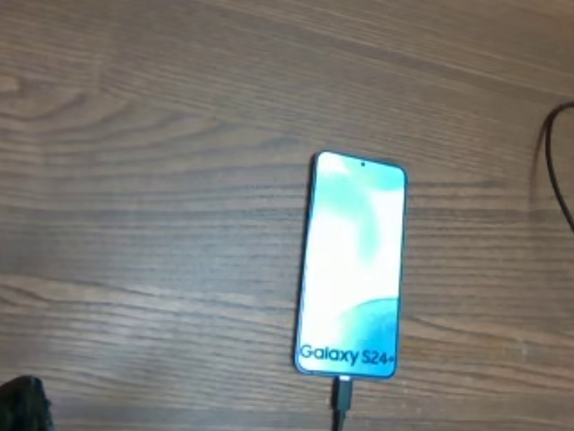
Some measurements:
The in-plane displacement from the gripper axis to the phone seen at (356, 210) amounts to 0.02 metres right and 0.12 metres down.
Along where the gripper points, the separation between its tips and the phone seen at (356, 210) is 0.31 metres.
